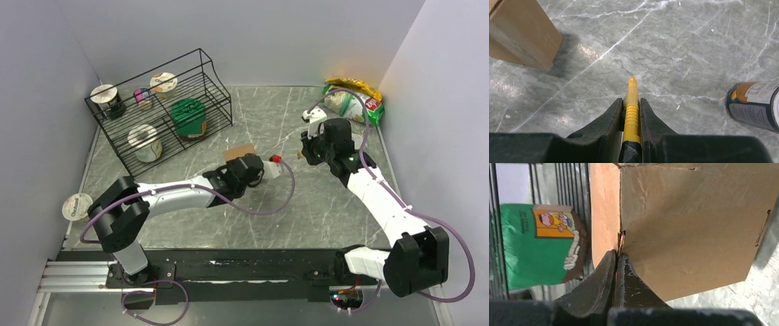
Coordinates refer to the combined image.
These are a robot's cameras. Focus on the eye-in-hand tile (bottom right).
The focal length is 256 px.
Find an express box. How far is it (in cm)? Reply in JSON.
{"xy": [689, 219], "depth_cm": 14.8}
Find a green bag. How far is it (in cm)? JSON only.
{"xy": [533, 245], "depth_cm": 33.3}
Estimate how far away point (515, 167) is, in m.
0.555
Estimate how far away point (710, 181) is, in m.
0.140
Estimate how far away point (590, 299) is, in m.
0.080
